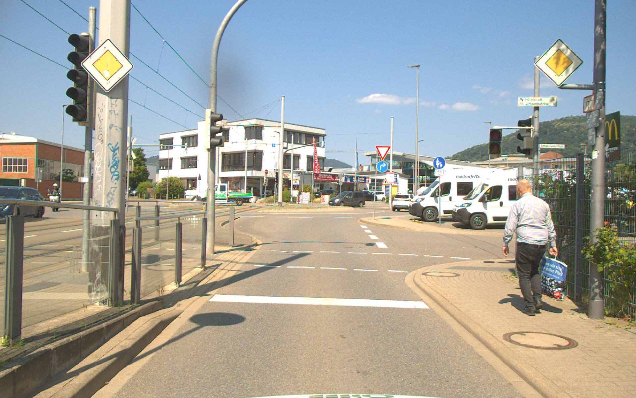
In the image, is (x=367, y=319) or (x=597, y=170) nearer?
(x=367, y=319)

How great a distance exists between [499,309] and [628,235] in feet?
5.92

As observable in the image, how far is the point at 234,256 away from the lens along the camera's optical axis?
12451mm

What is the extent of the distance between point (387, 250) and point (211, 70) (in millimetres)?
6615

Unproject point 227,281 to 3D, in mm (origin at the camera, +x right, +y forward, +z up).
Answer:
(-1644, 9209, -1397)

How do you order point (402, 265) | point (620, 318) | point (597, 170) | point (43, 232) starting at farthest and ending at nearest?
point (43, 232) > point (402, 265) > point (597, 170) > point (620, 318)

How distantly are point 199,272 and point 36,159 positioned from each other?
50711 mm

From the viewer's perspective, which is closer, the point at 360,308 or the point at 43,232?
the point at 360,308

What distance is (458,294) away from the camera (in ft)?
27.1

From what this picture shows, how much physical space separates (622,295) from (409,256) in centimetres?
746

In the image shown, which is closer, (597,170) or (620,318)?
(620,318)

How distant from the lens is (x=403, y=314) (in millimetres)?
7109

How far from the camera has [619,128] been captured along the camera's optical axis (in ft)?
44.3

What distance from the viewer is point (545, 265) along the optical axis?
7018 mm

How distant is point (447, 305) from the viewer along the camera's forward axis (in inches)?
295

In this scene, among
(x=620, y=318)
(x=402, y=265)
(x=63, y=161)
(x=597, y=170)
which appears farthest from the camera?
(x=63, y=161)

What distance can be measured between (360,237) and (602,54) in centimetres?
1273

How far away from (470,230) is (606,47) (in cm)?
1869

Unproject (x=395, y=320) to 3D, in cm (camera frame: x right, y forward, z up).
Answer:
(89, 663, -147)

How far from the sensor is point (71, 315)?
17.6 feet

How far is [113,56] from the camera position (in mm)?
5991

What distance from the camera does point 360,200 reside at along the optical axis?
61.8 m

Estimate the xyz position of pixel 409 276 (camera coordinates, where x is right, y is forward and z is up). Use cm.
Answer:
(170, 1052, -151)
